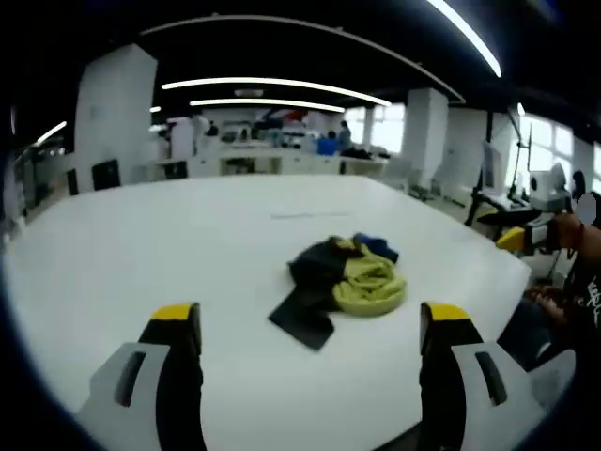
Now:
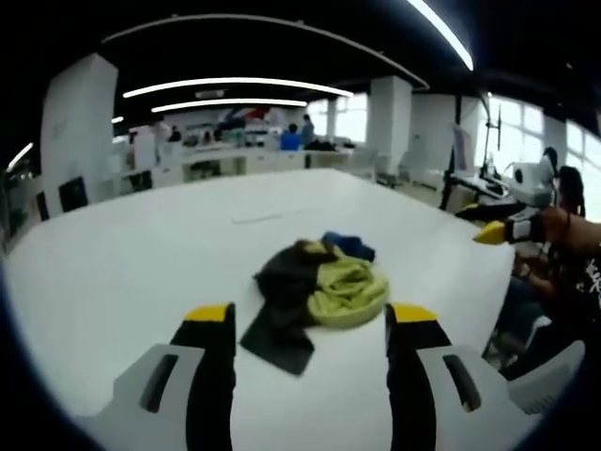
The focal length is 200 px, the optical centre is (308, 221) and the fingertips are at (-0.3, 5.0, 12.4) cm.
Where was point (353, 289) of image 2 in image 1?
[375, 284]
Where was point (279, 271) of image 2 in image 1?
[313, 260]
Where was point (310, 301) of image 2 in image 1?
[335, 289]
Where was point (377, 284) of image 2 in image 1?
[397, 282]
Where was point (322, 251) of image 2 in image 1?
[351, 247]
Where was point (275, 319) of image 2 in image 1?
[304, 301]
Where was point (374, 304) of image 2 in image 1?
[392, 299]
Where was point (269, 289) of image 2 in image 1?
[299, 276]
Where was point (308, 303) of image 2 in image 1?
[333, 290]
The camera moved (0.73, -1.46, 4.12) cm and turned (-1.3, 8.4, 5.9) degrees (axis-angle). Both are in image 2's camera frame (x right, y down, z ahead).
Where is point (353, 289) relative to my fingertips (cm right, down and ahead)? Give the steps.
Same point in image 1: (375, 284)
Lens distortion: small
Corrected for the turn = (375, 284) rotated by (1.3, -8.4, -5.9) degrees = (349, 271)
Parallax in y = 271 - 289 = -18 px
Pixels from centre = 271 - 221 = 50 px
Depth = (focal length · move down - pixels from centre · move ahead) / parallax = (200 · (-1.46) - 50 · 4.12) / (-18) = (-292 - 206) / (-18) = -498 / (-18) = 27.7 cm
Right of the camera ≈ 6.7 cm
Down from the camera ≈ 10.1 cm
From the fingertips = (right, down, depth) - fingertips = (6.7, 10.1, 27.7) - (-0.3, 5.0, 12.4) = (7.0, 5.1, 15.3) cm
Would closing now pinch that exact spot? no
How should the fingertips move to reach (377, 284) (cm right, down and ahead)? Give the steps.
Same point in image 1: (397, 282)
Lens distortion: small
Corrected for the turn = (397, 282) rotated by (1.3, -8.4, -5.9) degrees = (369, 267)
Parallax in y = 267 - 284 = -17 px
Pixels from centre = 267 - 221 = 46 px
Depth = (focal length · move down - pixels from centre · move ahead) / parallax = (200 · (-1.46) - 46 · 4.12) / (-17) = (-292 - 189.52) / (-17) = -481.52 / (-17) = 28.3 cm
Right of the camera ≈ 10.7 cm
Down from the camera ≈ 9.7 cm
From the fingertips = (right, down, depth) - fingertips = (10.7, 9.7, 28.3) - (-0.3, 5.0, 12.4) = (11.0, 4.7, 15.9) cm
Would closing now pinch that exact spot? no
